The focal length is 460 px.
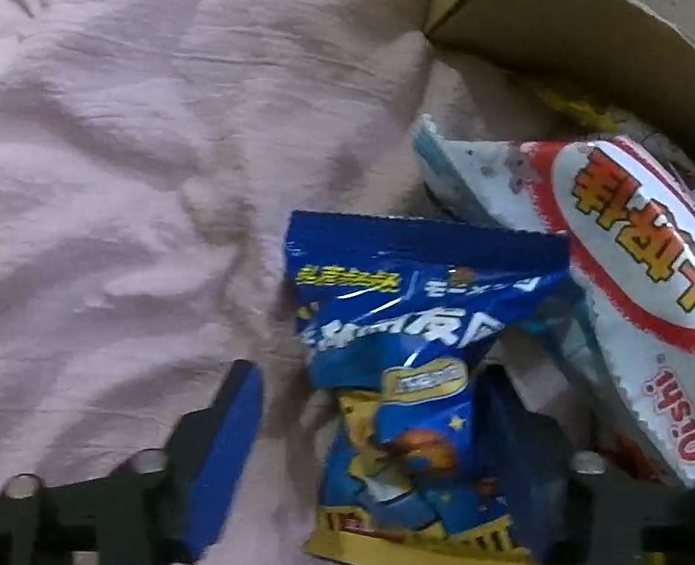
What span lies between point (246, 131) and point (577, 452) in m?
0.120

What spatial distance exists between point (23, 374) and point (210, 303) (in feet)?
0.213

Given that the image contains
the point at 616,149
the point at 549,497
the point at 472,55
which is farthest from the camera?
the point at 472,55

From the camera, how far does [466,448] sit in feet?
0.293

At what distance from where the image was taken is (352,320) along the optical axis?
0.097 m

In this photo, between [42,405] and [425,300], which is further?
[42,405]

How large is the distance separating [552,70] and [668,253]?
0.308 ft

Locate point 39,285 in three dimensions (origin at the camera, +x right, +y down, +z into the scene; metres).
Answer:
(-0.092, 0.002, 0.115)

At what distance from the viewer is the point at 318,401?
0.440ft

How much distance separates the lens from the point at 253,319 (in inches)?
5.06

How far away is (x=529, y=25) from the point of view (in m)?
0.110

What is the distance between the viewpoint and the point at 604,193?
0.286 feet

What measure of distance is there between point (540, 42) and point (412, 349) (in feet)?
0.339

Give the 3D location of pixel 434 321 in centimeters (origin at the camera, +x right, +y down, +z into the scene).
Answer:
(1.7, 0.8, 9.0)

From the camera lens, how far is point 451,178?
0.365 ft

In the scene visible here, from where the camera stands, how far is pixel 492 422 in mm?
94

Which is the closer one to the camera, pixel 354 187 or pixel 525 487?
pixel 525 487

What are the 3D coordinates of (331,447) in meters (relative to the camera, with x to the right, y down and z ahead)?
(-0.005, 0.048, 0.130)

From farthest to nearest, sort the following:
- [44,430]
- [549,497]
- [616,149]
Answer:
[44,430] → [616,149] → [549,497]

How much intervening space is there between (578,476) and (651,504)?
0.052ft

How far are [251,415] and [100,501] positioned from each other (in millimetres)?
45

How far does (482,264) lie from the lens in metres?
0.091
